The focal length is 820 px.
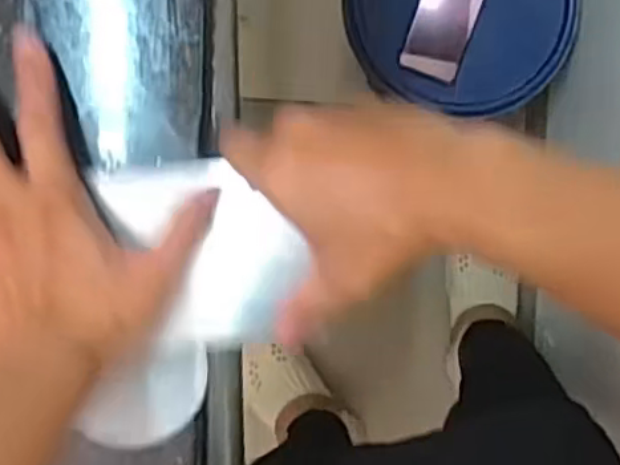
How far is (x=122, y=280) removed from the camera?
1.332 ft

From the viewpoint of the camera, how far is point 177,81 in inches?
17.11

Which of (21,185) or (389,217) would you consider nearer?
(389,217)

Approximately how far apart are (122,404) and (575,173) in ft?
0.871

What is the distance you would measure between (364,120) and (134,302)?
5.56 inches

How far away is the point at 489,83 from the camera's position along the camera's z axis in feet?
3.303

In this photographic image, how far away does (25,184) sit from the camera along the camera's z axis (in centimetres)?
41.0

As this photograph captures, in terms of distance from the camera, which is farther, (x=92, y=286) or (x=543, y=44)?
(x=543, y=44)

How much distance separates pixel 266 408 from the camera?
50.14 inches

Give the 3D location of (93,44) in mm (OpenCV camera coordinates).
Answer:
(-110, -96, 432)

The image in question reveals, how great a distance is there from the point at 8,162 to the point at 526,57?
0.753m

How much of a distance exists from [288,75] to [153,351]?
0.960 metres

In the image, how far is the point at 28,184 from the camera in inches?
16.15

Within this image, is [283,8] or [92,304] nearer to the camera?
[92,304]

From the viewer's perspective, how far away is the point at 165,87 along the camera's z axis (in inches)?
17.10

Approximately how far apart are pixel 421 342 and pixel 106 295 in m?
0.920

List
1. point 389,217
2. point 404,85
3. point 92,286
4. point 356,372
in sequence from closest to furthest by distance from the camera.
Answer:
point 389,217
point 92,286
point 404,85
point 356,372

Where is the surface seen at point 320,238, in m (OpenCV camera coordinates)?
(0.005, 0.003, 0.389)

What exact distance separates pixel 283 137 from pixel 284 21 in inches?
38.80

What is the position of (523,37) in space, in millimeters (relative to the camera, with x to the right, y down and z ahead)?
(269, -245, 1007)

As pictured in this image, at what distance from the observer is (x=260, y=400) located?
1.275 metres

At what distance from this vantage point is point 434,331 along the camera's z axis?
1.268m

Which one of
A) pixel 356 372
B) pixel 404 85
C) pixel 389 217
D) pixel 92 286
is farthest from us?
pixel 356 372
